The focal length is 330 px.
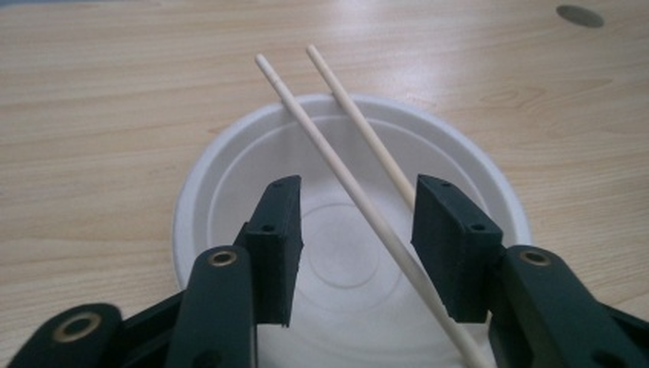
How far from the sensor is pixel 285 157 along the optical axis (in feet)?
0.564

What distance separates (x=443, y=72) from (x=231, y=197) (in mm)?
210

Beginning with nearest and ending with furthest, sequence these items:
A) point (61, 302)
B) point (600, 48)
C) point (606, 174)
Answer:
point (61, 302) → point (606, 174) → point (600, 48)

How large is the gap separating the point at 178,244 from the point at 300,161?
81mm

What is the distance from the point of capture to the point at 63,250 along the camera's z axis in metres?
0.159

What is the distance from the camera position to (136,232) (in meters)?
0.168

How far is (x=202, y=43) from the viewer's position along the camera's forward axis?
271 millimetres

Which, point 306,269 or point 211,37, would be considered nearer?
point 306,269

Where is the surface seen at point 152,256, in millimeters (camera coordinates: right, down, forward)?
(-84, 35, 161)

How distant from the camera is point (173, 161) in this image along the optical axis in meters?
0.196

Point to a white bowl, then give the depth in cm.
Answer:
(221, 167), 14.4 cm

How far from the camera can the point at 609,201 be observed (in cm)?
20.6

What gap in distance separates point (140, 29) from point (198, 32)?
0.048m

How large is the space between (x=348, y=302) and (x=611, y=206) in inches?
7.03

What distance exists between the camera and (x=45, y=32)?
0.860 ft

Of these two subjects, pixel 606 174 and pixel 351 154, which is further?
pixel 606 174

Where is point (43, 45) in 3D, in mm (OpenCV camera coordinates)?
(-216, -106, 253)

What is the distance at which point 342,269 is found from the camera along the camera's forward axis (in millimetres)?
163
